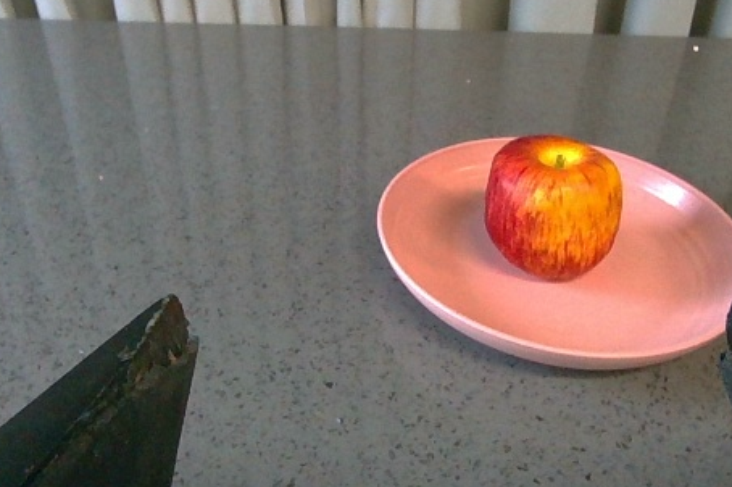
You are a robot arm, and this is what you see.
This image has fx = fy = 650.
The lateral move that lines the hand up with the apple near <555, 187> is 7.1 centimetres right.
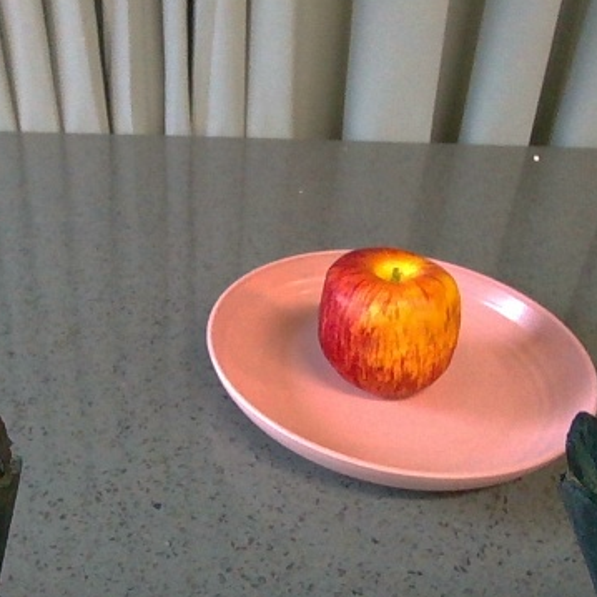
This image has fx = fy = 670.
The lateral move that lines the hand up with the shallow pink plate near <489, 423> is 12.5 centimetres right.
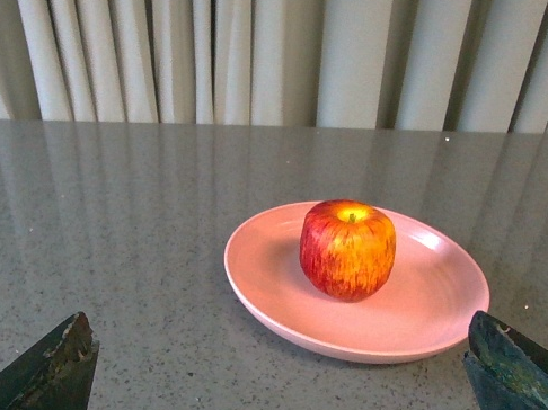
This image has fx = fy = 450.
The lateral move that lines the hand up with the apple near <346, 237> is 7.0 centimetres right.
